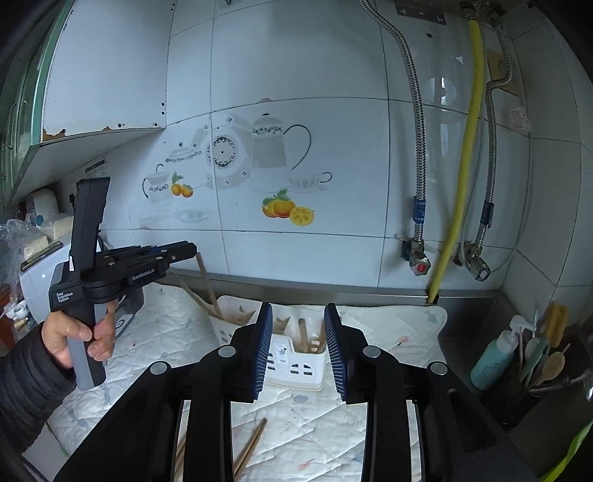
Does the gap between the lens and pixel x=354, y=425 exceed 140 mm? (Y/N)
Y
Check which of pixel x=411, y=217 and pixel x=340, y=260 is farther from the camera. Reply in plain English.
Between pixel x=411, y=217 and pixel x=340, y=260, the more distant from the lens is pixel x=340, y=260.
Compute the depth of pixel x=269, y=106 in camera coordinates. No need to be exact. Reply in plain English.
Measured from the camera, pixel x=269, y=106 is 346 mm away.
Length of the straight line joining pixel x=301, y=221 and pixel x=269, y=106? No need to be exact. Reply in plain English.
The 3D distance between pixel x=301, y=221 and pixel x=269, y=106 comes to 225 mm.
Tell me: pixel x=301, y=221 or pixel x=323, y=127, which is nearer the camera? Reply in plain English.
Of pixel x=323, y=127 and pixel x=301, y=221, the one nearer the lens is pixel x=323, y=127.
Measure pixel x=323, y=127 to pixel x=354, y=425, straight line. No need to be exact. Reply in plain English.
As the crow flies, pixel x=323, y=127 to pixel x=354, y=425 is 493 mm.
